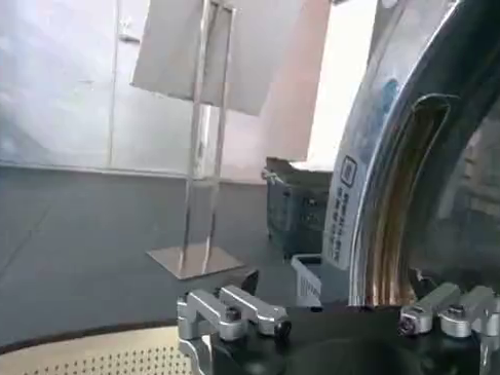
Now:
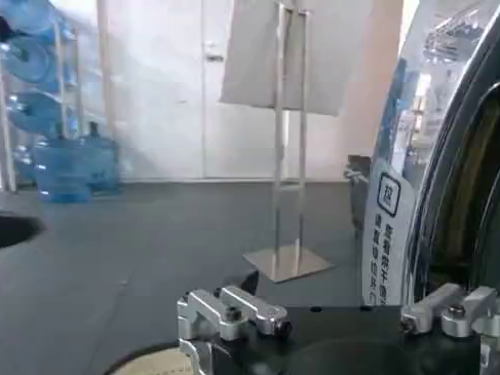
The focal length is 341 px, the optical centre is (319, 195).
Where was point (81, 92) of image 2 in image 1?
out of view
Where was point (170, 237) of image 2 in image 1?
[59, 230]
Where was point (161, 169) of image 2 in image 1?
[52, 153]
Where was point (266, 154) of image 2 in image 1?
[181, 149]
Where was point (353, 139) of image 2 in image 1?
[271, 141]
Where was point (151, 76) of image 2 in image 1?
[48, 47]
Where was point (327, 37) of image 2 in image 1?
[252, 37]
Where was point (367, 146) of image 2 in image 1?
[284, 149]
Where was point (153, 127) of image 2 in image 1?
[46, 106]
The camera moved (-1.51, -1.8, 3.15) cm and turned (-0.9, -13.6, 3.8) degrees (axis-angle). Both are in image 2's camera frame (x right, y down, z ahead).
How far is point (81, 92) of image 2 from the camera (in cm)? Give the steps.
Same point in image 1: out of view, so can't triangulate
Depth ≈ 279.2 cm
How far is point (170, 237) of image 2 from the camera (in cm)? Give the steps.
Same point in image 1: (59, 230)
Lens distortion: small
With the camera's turn undone = (59, 230) rotated by (0.9, 13.6, -3.8) degrees = (172, 233)
Parallax in y = 233 - 237 = -4 px, too small to triangulate
Depth ≈ 169.0 cm
